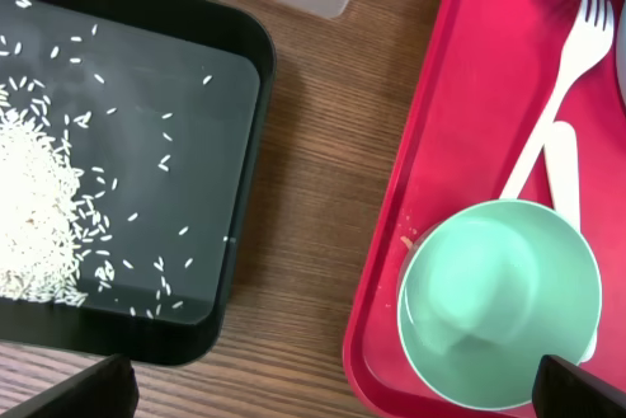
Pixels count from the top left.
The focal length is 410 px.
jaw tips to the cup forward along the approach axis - 15.4 centimeters.
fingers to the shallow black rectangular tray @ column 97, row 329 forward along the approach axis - 11.2 centimeters.
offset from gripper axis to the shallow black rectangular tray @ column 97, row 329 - Left by 13.6 centimeters and down by 8.0 centimeters.
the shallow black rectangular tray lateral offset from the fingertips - Left by 13.6 centimeters.
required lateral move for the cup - Right.
